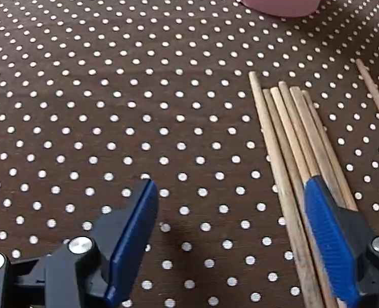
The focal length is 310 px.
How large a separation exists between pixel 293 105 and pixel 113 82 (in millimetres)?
104

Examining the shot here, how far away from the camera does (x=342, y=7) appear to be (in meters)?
0.23

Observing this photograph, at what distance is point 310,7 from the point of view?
8.33 inches

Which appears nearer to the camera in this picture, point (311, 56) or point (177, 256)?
point (177, 256)

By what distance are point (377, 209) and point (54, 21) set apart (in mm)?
243

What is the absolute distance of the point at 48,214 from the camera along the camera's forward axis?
0.441 feet

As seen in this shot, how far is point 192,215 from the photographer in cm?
13.8

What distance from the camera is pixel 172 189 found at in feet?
0.47

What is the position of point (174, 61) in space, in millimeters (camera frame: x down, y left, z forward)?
(-56, 10, 184)

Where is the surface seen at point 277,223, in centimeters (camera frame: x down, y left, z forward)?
(3.3, -4.0, 13.7)

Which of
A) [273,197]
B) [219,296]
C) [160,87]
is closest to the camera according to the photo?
[219,296]

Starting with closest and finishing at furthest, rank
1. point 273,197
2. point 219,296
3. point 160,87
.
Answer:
1. point 219,296
2. point 273,197
3. point 160,87

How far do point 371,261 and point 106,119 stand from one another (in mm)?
138

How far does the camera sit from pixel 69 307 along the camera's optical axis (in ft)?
0.20

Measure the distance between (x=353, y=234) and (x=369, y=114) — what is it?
4.67 inches

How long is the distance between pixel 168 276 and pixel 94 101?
0.10m

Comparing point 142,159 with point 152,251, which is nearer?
point 152,251

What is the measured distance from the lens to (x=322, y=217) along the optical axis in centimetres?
9.9

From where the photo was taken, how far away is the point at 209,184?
146 mm

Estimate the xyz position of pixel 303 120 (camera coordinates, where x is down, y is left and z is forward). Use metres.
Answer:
(-0.017, -0.062, 0.160)

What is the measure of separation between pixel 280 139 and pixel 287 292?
0.08 metres

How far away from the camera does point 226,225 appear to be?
0.14 metres
